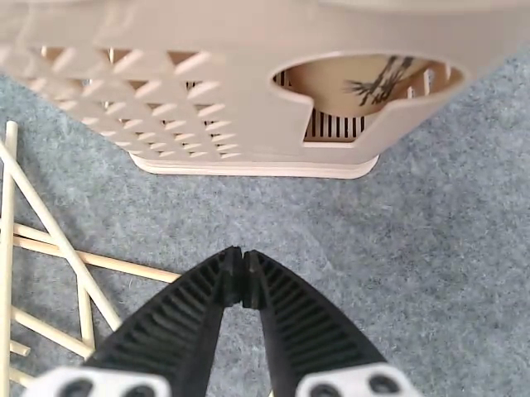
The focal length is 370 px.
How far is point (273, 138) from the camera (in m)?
0.152
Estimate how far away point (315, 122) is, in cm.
15.3
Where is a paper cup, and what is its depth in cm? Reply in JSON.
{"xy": [356, 86], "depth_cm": 11.2}
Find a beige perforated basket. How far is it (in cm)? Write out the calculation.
Location: (183, 83)
Edges: (31, 88), (461, 88)
Apparent span = 461 - 31 = 430 px
True span: about 12.3 cm
Distance from the camera = focal length * true span / apparent span = 370 * 12.3 / 430 = 10.6 cm
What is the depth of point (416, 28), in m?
0.073
